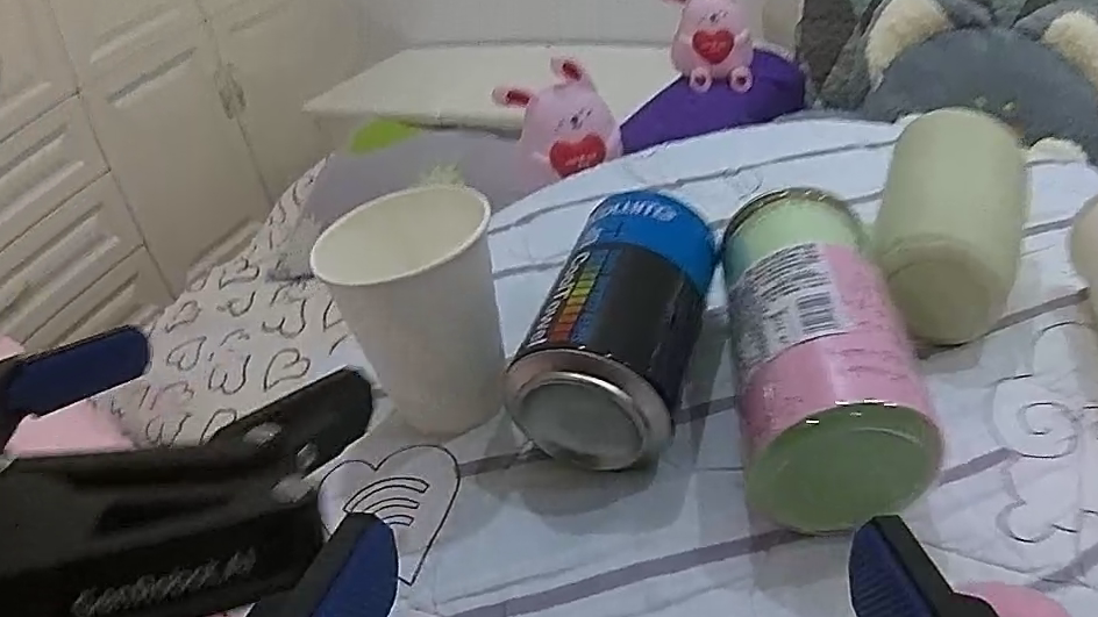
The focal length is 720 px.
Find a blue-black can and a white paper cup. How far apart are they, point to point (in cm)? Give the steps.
Blue-black can: at (617, 335), depth: about 25.3 cm
White paper cup: at (418, 315), depth: about 25.6 cm
Offset across the image: about 7.3 cm
Depth offset = 25.6 - 25.3 = 0.3 cm
Distance = sqrt(offset across the image^2 + depth offset^2) = sqrt(7.3^2 + 0.3^2) = 7.3 cm
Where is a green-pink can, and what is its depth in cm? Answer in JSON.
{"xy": [825, 357], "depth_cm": 22.2}
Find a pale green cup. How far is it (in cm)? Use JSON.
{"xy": [954, 230], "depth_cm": 27.8}
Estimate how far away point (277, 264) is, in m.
1.30
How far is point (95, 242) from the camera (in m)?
1.40
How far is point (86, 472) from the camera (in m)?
0.11
